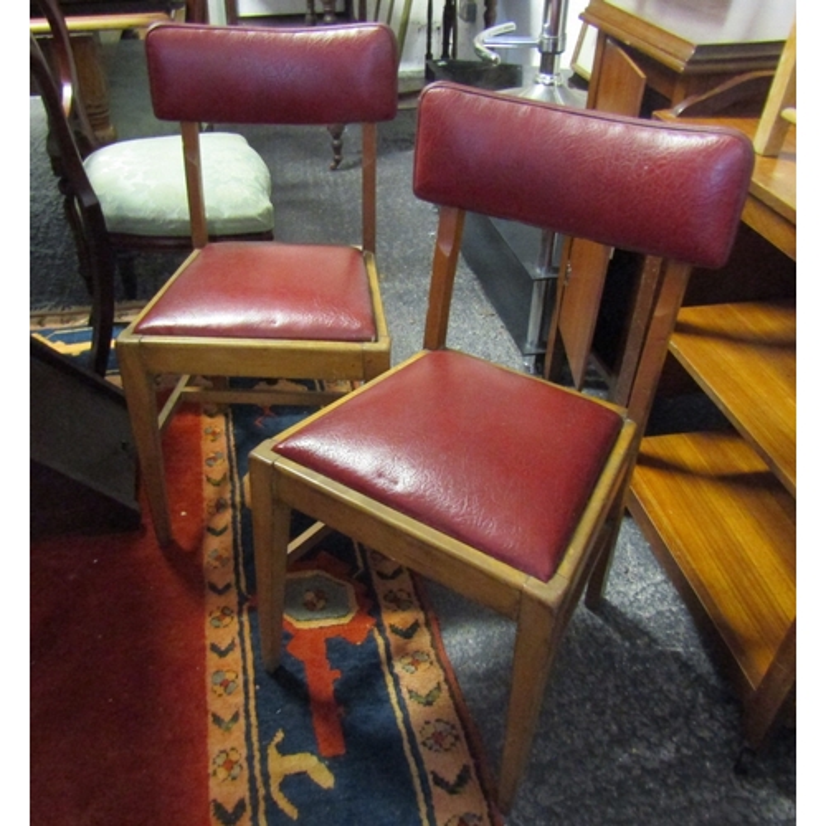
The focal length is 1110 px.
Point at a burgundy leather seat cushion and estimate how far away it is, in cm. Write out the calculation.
Position in the image: (469, 453)
Endpoints: (284, 440), (595, 479)
Span in pixels = sqrt((595 - 284)**2 + (479 - 440)**2) = 313 px
Actual span ~ 36.4 cm
Distance = focal length * actual span / span in pixels = 1110 * 36.4 / 313 = 129.1 cm
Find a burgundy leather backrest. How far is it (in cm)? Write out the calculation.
Position in the image: (585, 172)
Endpoints: (417, 136), (740, 205)
Span in pixels = sqrt((740 - 417)**2 + (205 - 136)**2) = 330 px
Actual span ~ 38.6 cm
Distance = focal length * actual span / span in pixels = 1110 * 38.6 / 330 = 129.8 cm
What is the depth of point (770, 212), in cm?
134.1
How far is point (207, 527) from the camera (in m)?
1.719
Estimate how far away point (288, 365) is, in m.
1.497
